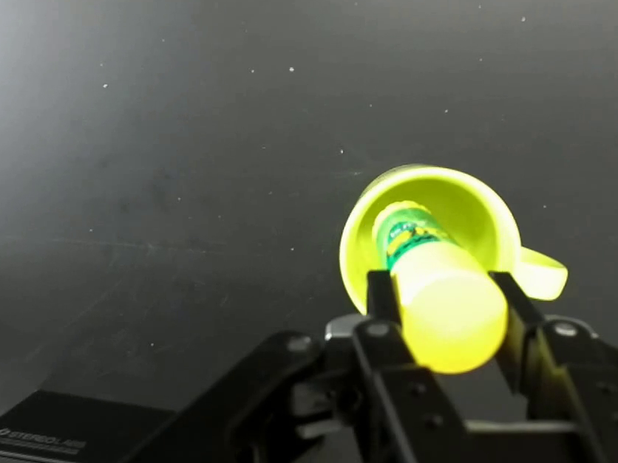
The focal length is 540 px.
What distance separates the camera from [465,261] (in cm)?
15.4

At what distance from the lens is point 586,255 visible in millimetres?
341

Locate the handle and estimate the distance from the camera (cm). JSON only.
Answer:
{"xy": [543, 275], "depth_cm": 27.2}

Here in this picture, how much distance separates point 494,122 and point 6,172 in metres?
0.319

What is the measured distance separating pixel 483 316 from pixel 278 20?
258mm

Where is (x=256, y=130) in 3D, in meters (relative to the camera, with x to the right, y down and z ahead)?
(-0.033, -0.065, 0.352)

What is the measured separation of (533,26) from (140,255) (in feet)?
0.950

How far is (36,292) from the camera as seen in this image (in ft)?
1.263

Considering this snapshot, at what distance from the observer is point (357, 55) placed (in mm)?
338

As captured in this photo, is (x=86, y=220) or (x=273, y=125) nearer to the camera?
(x=273, y=125)

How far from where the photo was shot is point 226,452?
0.088 meters

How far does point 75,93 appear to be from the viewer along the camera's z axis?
0.360m

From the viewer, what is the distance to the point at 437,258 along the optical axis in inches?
6.11

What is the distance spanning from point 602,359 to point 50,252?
0.357 m

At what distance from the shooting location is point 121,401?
0.391 metres

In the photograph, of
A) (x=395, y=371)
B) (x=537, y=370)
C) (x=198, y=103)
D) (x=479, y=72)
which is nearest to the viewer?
(x=395, y=371)

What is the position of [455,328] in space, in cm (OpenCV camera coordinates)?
(4.0, 2.6, 14.3)

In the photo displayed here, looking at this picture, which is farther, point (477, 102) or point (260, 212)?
point (260, 212)
